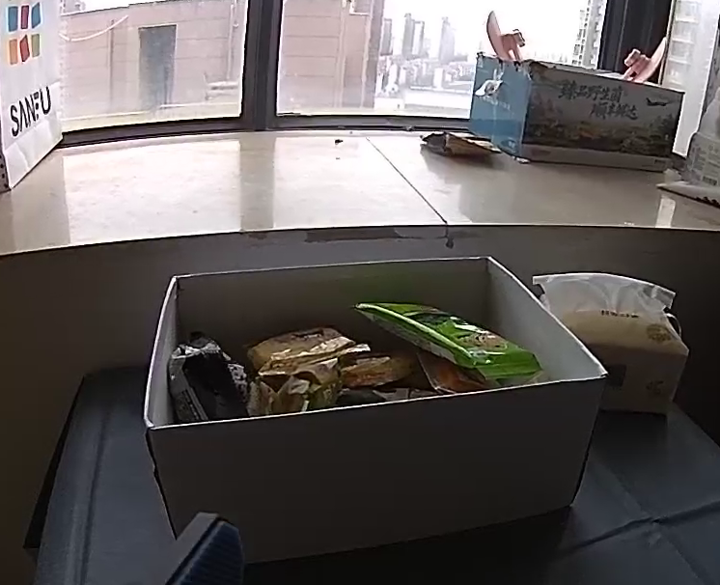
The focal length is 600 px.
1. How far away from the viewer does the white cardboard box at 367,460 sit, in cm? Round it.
around 34 centimeters
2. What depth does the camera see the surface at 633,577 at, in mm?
around 338 millimeters
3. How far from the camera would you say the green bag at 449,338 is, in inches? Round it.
around 17 inches
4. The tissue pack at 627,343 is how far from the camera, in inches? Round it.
around 19 inches
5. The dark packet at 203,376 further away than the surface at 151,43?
no
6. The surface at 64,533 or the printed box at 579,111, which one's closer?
the surface at 64,533
